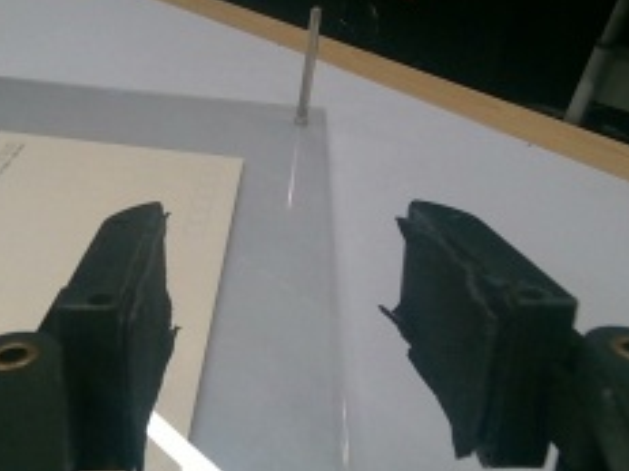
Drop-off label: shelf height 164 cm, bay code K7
**Question:** What's the z-distance of the card at (12, 265) from the camera?
**Answer:** ~0.218 m.

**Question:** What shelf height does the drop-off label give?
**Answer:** 164 cm

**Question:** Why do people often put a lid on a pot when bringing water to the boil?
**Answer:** A lid keeps heat in, so the water boils faster.

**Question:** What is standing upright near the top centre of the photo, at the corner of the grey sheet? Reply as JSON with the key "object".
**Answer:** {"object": "thin rod"}

**Question:** Is the spot at pixel (502, 453) at less than 0.04 m from the camera?
**Answer:** Nope.

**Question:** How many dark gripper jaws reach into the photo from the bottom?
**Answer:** Two jaws

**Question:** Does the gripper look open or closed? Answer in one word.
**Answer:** Open

